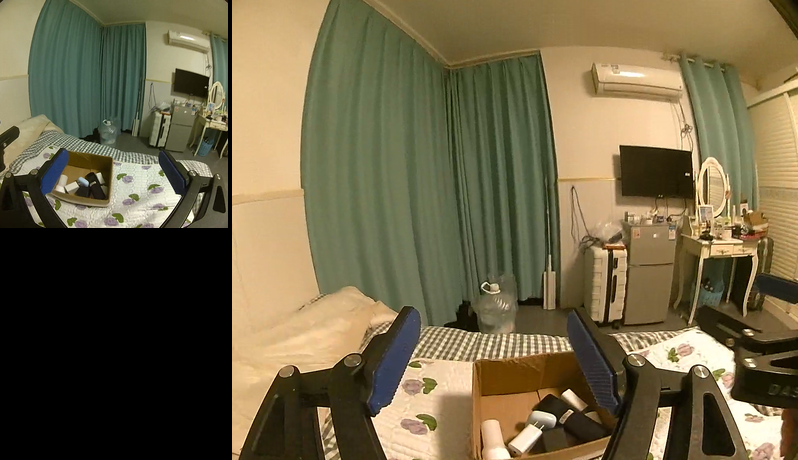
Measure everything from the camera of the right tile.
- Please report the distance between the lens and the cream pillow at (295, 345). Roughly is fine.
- 0.39 m
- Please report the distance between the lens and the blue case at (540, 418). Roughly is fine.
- 0.31 m
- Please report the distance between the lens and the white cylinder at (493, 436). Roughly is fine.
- 0.29 m
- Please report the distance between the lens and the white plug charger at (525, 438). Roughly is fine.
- 0.28 m
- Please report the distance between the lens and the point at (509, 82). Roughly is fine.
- 2.09 m
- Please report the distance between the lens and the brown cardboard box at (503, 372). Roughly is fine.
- 0.38 m
